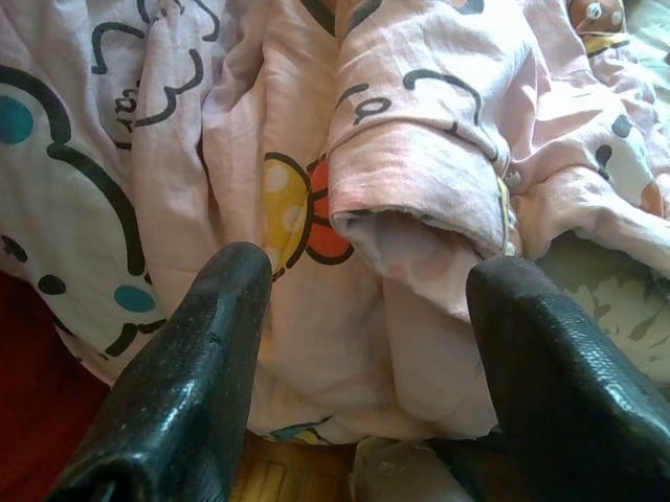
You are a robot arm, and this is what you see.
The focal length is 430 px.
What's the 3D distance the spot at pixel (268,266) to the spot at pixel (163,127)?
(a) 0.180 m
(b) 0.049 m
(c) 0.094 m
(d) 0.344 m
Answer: a
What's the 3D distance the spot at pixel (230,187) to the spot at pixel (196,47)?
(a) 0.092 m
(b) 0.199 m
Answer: a
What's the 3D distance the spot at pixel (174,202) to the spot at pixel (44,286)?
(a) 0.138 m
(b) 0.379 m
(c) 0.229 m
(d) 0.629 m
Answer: a
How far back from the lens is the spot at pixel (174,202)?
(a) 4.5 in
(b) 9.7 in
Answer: b
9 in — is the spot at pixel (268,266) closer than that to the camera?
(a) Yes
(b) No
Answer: a
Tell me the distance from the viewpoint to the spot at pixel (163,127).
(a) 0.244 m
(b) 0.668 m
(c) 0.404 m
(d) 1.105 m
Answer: a
